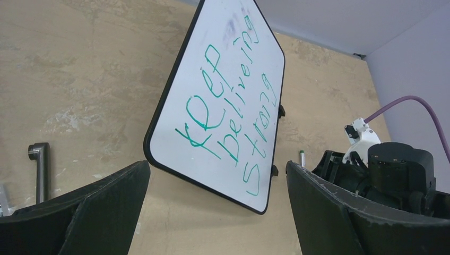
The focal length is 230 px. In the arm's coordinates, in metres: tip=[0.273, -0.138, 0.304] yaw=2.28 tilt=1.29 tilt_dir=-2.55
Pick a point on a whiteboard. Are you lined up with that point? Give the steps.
Whiteboard: pixel (211, 135)
Spot straight below the gripper: (156, 206)
Error right in the image ≈ 0.049 m
Error up in the image ≈ 0.089 m
Image right, in the arm's axes = (cos(yaw), sin(yaw)) = (cos(2.28), sin(2.28)) = (-0.651, 0.759)
Image up, in the arm's axes = (-sin(yaw), cos(yaw)) = (-0.759, -0.651)
Move = error right · image right + error up · image up = 0.049 · (-0.651, 0.759) + 0.089 · (-0.759, -0.651) = (-0.099, -0.021) m
Target = tip + move = (0.273, -0.138) + (-0.099, -0.021) = (0.174, -0.159) m
Length of the move = √((-0.099)² + (-0.021)²) = 0.101 m
Lined up (within 0.02 m)? 0.101 ≥ 0.02, so no
